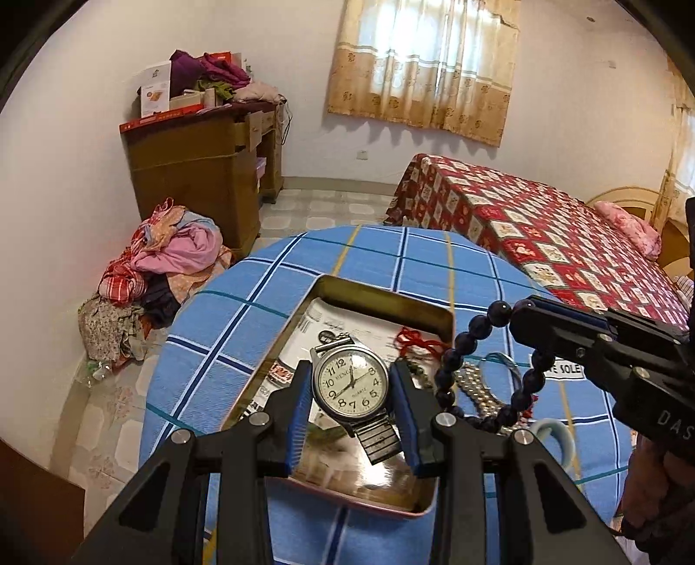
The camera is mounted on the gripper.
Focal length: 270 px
1. distance camera the open metal tin at column 382, row 296
In centimetres, please. Answer in a sentence.
Seen from the camera, the open metal tin at column 382, row 296 lies at a depth of 27.4 cm.
2. i need the depth for the silver wristwatch at column 352, row 382
In centimetres, please. Answer in a sentence.
The estimated depth of the silver wristwatch at column 352, row 382 from the camera is 11.0 cm.
3. The red cover at column 564, row 243 vs point column 218, row 420, which is nearer the lens? Answer in a sentence.
Comparing the red cover at column 564, row 243 and point column 218, row 420, the smaller distance from the camera belongs to point column 218, row 420.
